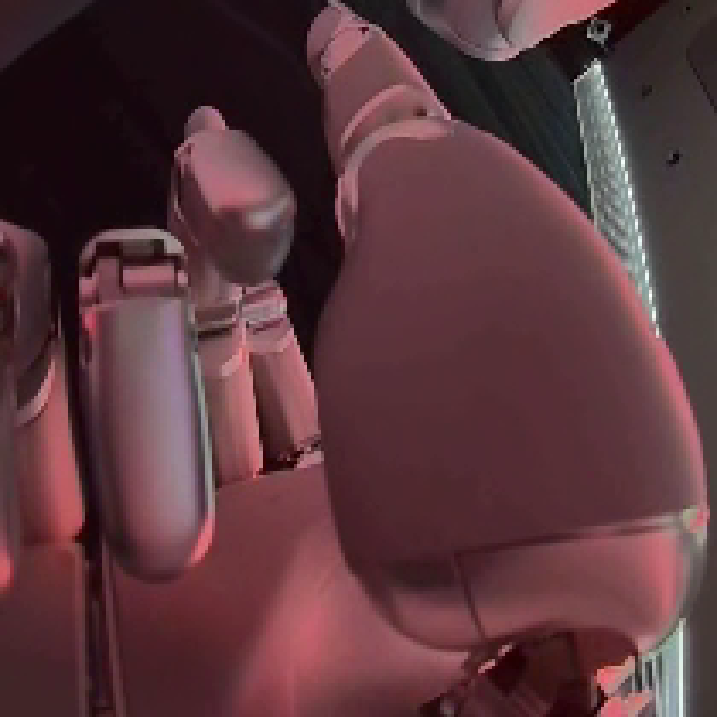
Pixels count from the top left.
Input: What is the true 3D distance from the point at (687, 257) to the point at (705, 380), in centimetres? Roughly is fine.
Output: 44
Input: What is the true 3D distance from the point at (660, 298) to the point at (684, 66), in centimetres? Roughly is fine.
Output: 117
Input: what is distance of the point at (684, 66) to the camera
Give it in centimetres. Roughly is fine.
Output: 185
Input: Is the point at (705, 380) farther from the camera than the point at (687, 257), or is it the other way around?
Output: point at (687, 257)
